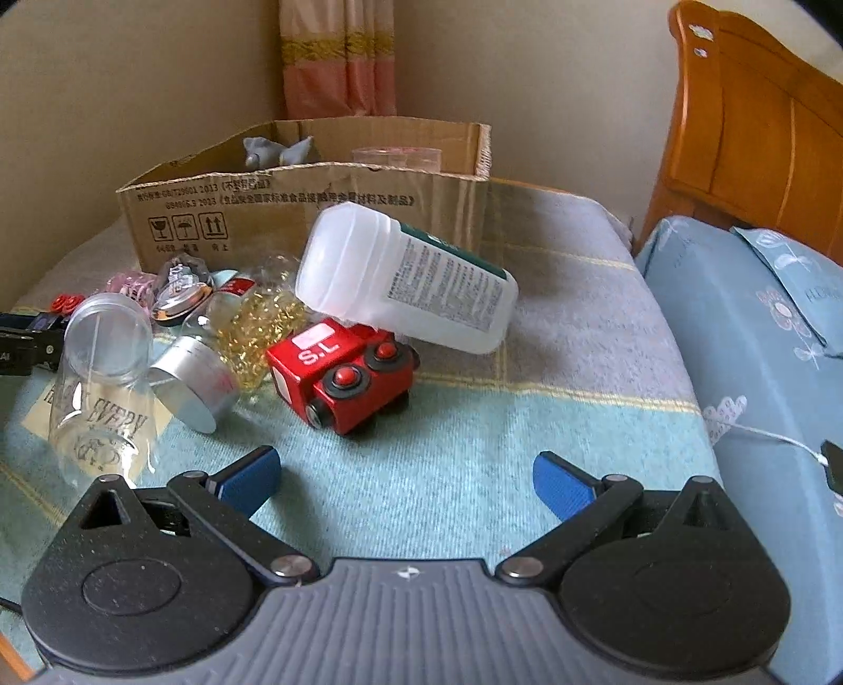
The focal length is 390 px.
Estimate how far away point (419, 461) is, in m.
0.15
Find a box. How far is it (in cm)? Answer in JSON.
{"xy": [206, 207], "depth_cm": 20.7}
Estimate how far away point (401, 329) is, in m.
0.15
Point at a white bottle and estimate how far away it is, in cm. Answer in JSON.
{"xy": [373, 270], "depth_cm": 13.5}
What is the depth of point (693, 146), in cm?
61.5
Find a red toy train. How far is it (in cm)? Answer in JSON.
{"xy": [337, 374], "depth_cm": 14.7}
